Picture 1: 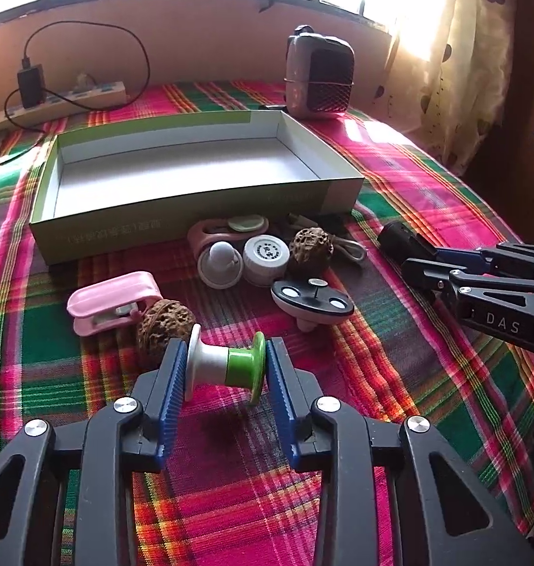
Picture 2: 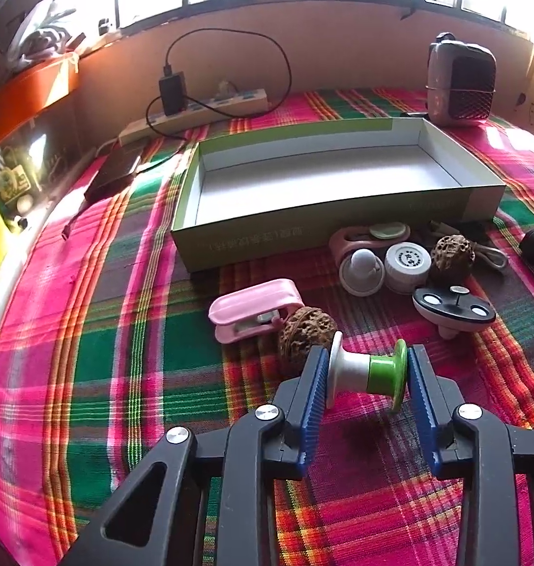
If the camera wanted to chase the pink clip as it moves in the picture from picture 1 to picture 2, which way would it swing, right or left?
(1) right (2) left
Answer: 1
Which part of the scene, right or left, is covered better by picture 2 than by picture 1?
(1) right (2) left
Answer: 2
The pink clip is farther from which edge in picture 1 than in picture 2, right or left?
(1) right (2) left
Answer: 1
